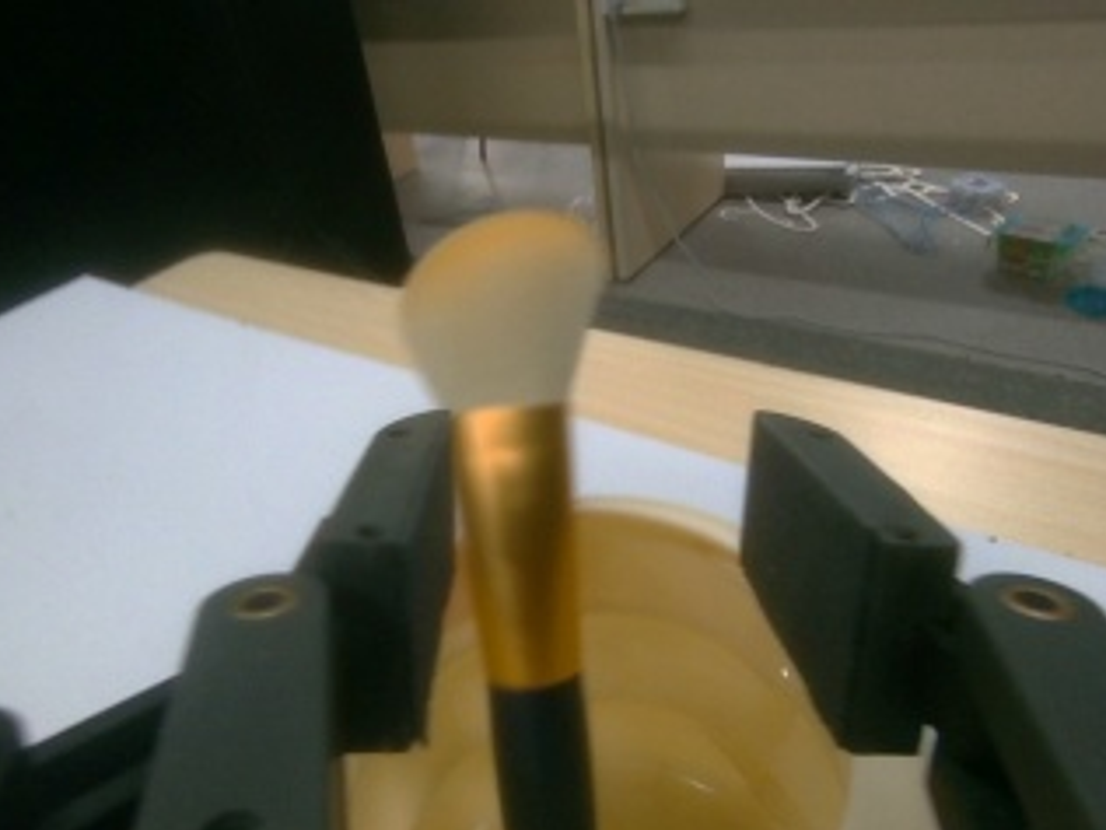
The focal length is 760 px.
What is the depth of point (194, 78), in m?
1.029
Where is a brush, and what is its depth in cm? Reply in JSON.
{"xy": [502, 288], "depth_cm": 9.5}
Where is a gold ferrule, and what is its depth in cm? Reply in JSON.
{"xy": [512, 481], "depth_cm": 9.9}
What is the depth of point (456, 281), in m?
0.096
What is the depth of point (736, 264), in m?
2.013
